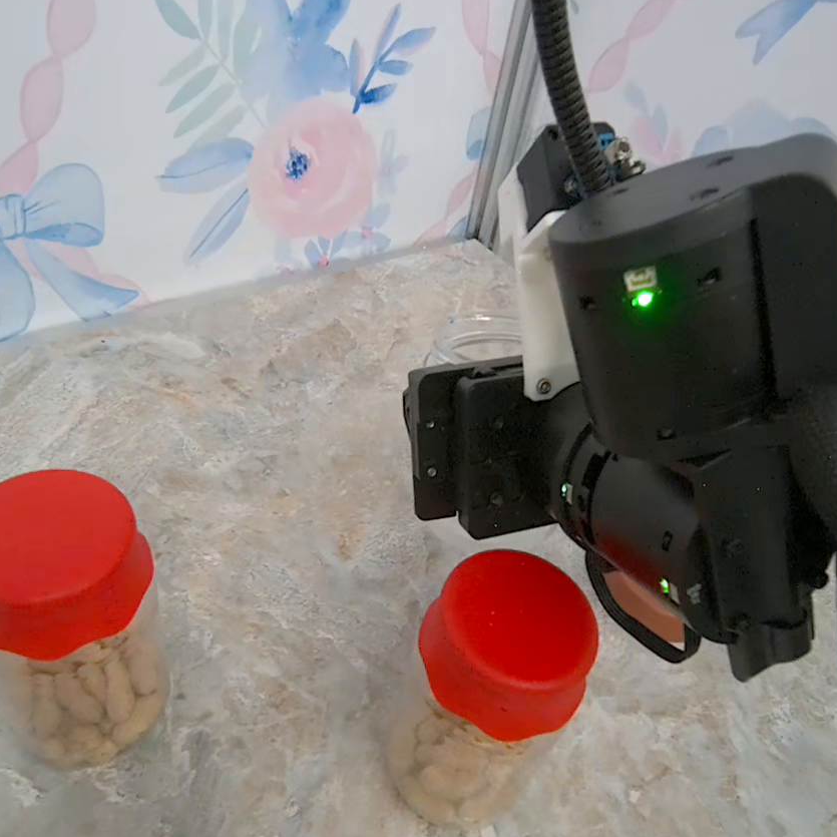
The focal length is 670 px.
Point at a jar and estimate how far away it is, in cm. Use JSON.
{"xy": [49, 555], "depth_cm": 24.7}
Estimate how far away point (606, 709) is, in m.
0.391
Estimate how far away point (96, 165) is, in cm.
51.6
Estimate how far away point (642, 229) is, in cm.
14.4
